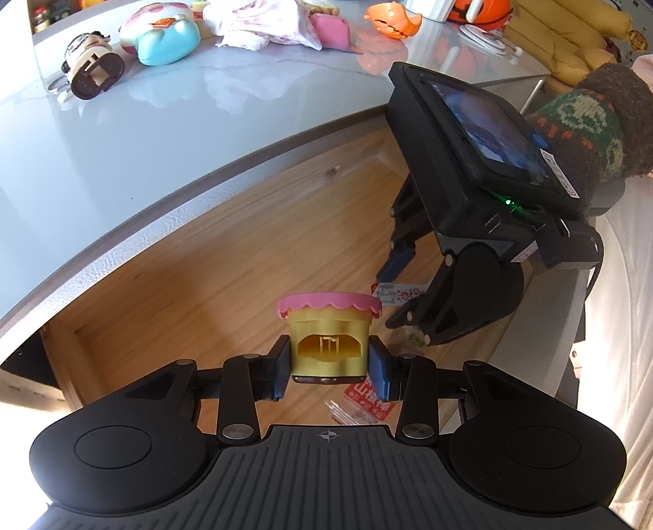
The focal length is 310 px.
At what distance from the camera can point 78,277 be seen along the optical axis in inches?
2.96

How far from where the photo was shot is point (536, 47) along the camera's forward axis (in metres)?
0.658

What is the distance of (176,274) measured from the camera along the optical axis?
0.232 meters

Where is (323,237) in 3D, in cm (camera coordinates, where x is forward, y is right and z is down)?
(28.2, -0.5, -3.0)

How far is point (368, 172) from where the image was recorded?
340 millimetres

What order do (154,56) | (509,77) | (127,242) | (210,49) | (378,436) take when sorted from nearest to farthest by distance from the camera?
1. (378,436)
2. (127,242)
3. (154,56)
4. (210,49)
5. (509,77)

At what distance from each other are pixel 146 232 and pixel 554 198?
0.500 ft

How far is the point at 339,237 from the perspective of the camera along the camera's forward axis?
28.5cm

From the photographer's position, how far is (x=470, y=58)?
0.250m

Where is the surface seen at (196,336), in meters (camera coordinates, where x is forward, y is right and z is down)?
(0.216, -0.101, 0.051)

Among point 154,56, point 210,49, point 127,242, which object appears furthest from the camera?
point 210,49

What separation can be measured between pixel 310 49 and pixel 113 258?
169 millimetres

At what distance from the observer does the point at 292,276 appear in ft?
0.845

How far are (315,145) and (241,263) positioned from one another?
152 mm

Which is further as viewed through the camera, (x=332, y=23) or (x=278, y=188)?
(x=278, y=188)

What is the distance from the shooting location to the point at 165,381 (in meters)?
0.079

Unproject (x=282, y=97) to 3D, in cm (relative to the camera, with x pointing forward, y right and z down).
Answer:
(12.3, -2.1, -7.8)

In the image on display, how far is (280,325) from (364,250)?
0.105 metres

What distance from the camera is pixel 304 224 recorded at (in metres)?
0.285

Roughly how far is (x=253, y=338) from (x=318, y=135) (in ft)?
0.529

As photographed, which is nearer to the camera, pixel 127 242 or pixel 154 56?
pixel 127 242

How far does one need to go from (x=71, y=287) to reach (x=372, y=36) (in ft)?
0.887

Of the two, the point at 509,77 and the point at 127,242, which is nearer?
the point at 127,242
